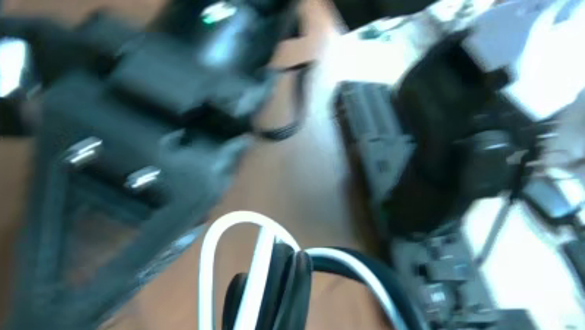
Under 10 inches from the camera, pixel (35,34)? Answer: yes
Please determine how far apart pixel (392,119) and pixel (59,292) are. Answer: about 16.3 inches
When you look at this photo, can you tell me which of the two, pixel (194,19) or pixel (313,31), is positioned farther away from the camera that took it? Answer: pixel (313,31)
